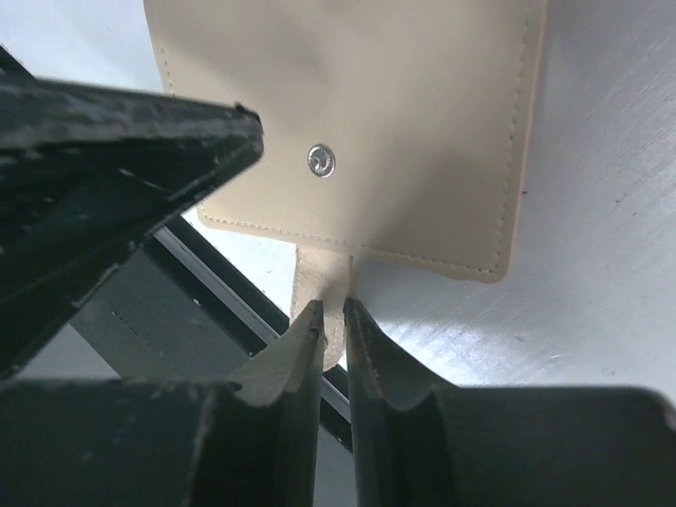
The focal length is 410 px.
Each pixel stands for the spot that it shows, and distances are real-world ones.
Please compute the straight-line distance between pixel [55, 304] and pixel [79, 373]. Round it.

around 30 cm

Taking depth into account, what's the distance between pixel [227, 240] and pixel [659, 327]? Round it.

around 15 cm

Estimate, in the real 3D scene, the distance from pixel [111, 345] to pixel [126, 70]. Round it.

around 18 cm

